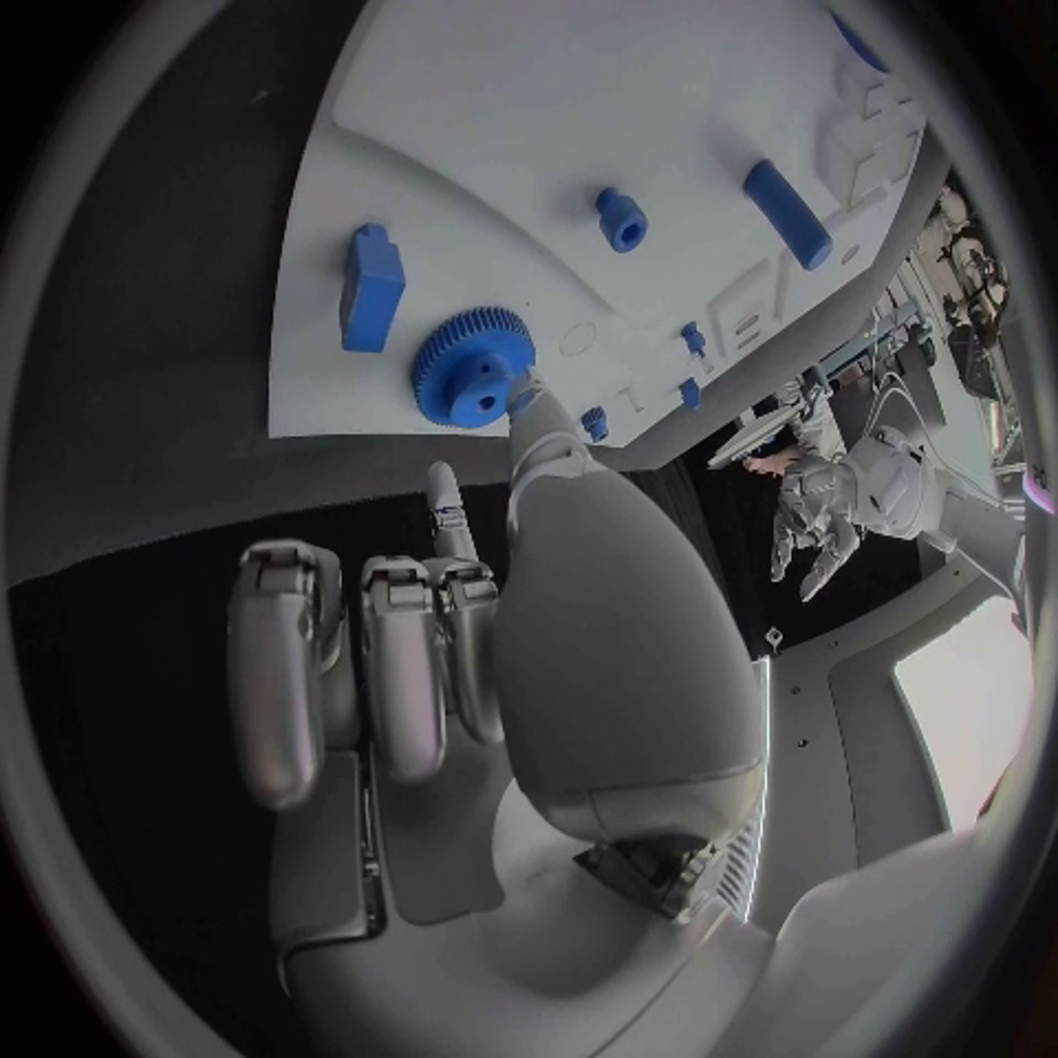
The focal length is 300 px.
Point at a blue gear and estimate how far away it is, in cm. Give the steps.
Position in the image: (463, 373)
Edge pixels: (437, 422), (506, 309)
Size in the image = sqrt((506 - 437)^2 + (422 - 309)^2) = 132 px
Physical size: about 5.3 cm
Depth = focal length * physical size / size in the image = 300 * 5.3 / 132 = 12.0 cm
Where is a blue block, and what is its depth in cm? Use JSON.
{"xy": [373, 287], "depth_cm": 5.8}
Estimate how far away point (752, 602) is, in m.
2.24
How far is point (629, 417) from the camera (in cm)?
29.9
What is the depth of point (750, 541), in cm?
229.5
